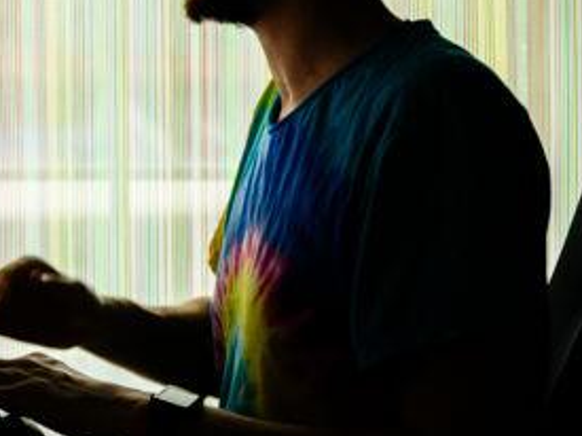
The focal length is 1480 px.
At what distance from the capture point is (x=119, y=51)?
3005 mm

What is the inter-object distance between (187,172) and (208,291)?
9.8 inches

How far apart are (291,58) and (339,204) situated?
0.25 m

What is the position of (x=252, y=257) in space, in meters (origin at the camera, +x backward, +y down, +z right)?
(-1.44, 0.04, -0.04)

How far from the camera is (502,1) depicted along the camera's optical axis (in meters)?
3.13

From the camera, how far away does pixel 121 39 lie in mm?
3002

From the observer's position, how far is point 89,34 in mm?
2994

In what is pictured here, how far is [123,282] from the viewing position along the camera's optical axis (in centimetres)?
303

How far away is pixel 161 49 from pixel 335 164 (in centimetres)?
172

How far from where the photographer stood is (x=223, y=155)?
306 cm

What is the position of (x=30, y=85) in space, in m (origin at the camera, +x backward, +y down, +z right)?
(-2.98, -0.27, -0.53)

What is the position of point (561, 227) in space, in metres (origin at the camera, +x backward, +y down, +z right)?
(-3.20, 0.02, 0.56)

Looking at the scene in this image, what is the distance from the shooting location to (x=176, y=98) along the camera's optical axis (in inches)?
119

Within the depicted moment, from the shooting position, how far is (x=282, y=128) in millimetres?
1482

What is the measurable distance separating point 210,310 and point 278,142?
1.00ft

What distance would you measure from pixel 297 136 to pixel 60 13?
1647 millimetres

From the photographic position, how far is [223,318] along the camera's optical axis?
1537 millimetres

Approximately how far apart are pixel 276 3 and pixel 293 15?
2cm
